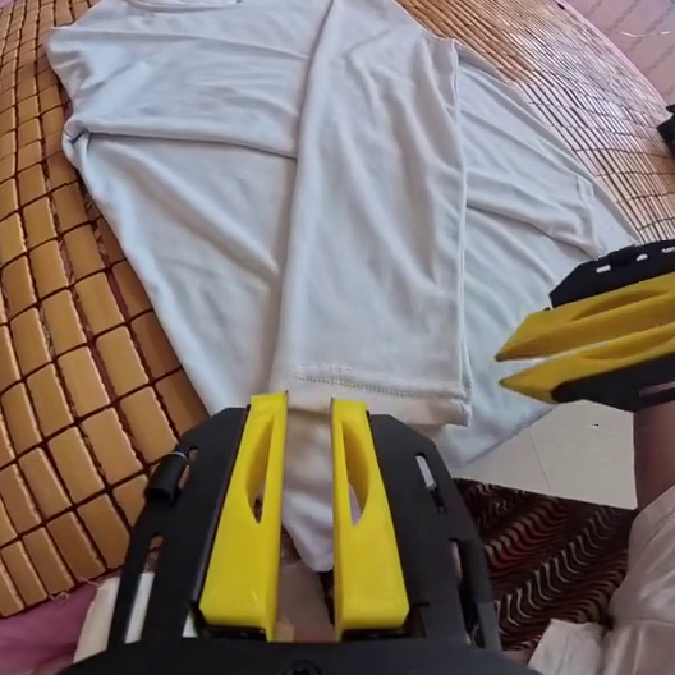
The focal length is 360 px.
distance from camera to the spot at 409,339 (centimeters):
19.8
the spot at 325,339 camera depth (centimeters):
18.9
more remote of the spot at 157,400 and the spot at 100,161:
spot at 100,161
sensor-to-spot at 416,308 distance (centimeters):
20.6
